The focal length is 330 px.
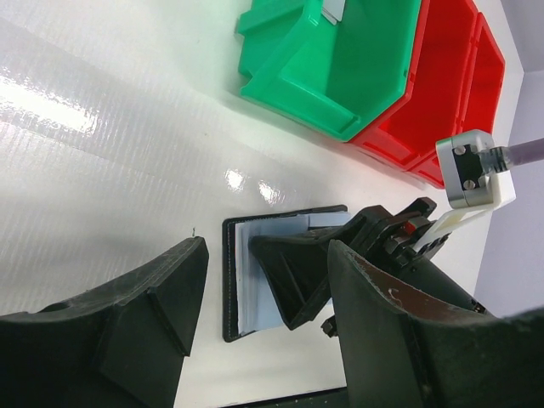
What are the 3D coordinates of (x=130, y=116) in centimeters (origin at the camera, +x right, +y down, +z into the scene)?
(-9.0, -5.6, 20.5)

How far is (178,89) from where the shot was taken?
0.733 ft

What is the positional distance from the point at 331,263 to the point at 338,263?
0.67 inches

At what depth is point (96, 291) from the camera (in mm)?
84

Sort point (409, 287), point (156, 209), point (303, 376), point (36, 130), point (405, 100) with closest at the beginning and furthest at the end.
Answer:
1. point (409, 287)
2. point (36, 130)
3. point (156, 209)
4. point (405, 100)
5. point (303, 376)

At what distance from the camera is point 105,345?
0.06 meters

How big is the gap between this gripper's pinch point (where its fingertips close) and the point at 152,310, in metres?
0.07

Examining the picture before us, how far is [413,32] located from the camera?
0.27 metres

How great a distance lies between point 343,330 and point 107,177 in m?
0.17

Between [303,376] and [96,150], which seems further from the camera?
[303,376]

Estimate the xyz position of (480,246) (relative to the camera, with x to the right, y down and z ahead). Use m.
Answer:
(0.453, 0.086, 0.728)

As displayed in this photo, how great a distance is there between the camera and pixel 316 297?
0.716 feet

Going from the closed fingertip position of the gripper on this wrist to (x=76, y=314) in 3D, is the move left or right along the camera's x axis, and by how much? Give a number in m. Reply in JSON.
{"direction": "left", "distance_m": 0.032}

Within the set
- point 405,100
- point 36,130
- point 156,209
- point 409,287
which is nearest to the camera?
point 409,287

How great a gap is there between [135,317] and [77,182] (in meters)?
0.15

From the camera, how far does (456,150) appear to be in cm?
18.1

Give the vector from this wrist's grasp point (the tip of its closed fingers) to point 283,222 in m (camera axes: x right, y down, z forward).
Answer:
(0.012, -0.003, 0.147)

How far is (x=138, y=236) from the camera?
218 millimetres

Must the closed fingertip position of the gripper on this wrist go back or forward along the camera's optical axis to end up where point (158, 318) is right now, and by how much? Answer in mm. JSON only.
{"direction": "back", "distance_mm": 58}

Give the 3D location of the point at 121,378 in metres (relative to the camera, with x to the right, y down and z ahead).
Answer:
(-0.033, 0.037, 0.071)

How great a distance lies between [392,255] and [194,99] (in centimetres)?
16.6

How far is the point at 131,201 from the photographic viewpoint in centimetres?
21.2

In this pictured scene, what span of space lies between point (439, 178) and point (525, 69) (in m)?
0.60

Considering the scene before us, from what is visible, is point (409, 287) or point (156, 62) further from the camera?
point (156, 62)

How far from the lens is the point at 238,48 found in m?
0.25

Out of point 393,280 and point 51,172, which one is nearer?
point 393,280

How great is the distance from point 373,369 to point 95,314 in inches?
2.39
